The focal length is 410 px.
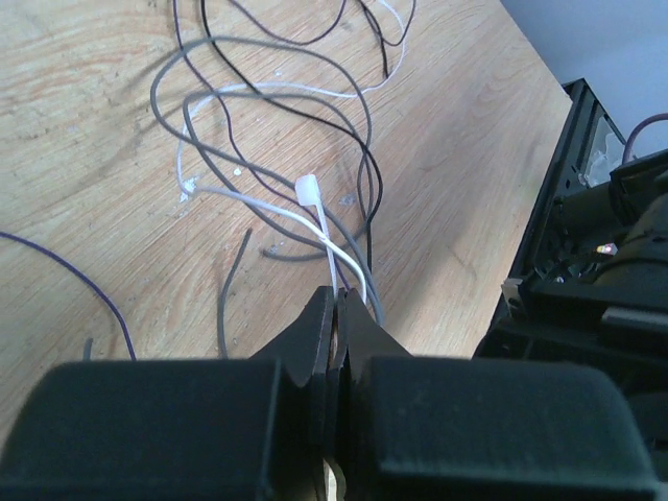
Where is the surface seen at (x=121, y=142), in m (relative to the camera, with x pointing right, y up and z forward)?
(-0.119, 0.061, 0.227)

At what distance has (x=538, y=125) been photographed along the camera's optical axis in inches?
19.86

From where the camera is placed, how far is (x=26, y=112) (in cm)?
20.6

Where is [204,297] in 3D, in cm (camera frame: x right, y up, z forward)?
(-7.3, -2.6, 22.9)

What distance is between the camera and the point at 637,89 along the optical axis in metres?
0.600

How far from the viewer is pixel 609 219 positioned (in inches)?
15.65

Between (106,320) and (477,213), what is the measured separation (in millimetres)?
319

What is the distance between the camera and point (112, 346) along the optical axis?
0.651ft

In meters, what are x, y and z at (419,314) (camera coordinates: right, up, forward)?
(0.065, -0.048, 0.313)

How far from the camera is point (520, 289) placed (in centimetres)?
19.1

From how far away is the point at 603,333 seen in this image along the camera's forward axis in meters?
0.162

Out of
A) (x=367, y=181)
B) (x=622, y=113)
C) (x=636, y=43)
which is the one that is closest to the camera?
(x=367, y=181)

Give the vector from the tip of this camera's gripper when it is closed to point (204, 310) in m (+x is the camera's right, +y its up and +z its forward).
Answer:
(-0.066, -0.015, 0.077)

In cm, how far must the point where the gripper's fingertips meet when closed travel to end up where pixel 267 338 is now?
10.4

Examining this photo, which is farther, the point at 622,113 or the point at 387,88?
the point at 622,113

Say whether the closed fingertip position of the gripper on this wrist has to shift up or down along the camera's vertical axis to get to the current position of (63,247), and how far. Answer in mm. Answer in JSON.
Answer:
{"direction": "up", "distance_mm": 20}

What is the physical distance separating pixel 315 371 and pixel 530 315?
0.156m

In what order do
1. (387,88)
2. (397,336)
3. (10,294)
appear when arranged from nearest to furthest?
(10,294) < (397,336) < (387,88)

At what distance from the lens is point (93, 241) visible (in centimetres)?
20.6

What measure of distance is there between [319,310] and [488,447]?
8.6 centimetres

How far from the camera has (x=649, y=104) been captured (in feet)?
1.986

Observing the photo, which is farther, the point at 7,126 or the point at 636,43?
the point at 636,43

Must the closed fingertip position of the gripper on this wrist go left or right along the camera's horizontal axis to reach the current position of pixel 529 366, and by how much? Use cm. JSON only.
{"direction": "right", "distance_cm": 2.3}

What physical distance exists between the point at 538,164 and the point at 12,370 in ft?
1.674

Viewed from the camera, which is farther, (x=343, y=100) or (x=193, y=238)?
(x=343, y=100)

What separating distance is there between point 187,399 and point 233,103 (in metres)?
0.272

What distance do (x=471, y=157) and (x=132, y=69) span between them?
0.306 metres
